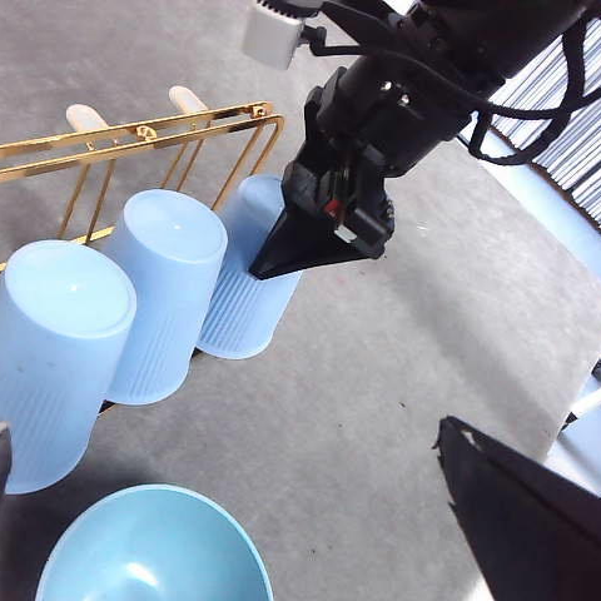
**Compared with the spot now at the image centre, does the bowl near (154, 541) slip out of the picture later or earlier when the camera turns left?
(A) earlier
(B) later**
B

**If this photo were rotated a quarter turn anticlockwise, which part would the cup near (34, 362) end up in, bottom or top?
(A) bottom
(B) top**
A

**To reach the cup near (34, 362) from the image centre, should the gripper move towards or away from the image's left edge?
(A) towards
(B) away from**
A

